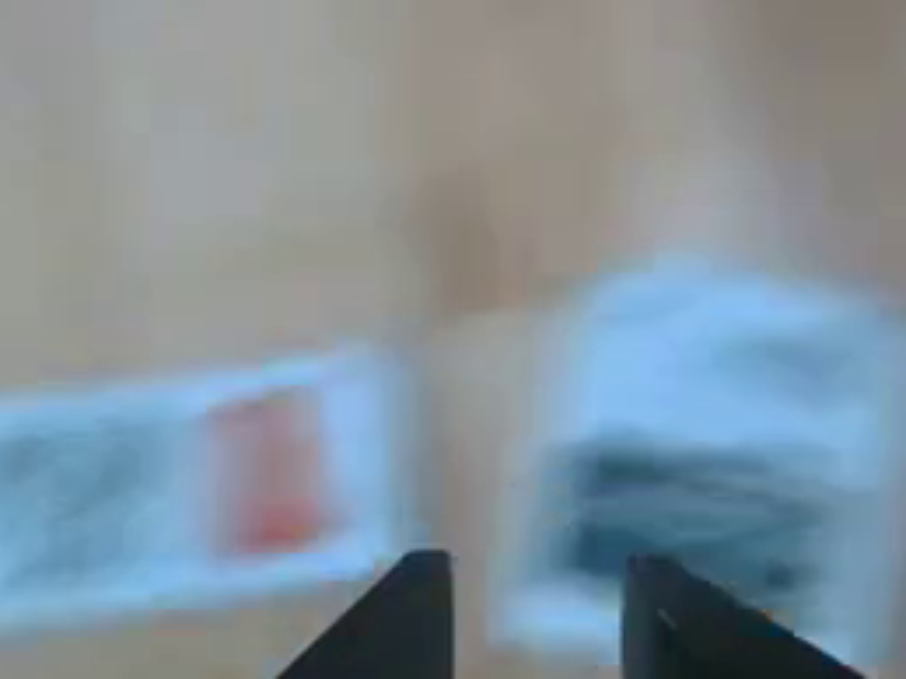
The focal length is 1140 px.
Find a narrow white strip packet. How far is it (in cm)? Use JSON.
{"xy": [145, 498], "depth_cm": 15.6}
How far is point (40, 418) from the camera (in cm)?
15.7
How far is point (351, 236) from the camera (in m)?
0.159
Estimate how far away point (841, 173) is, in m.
0.158
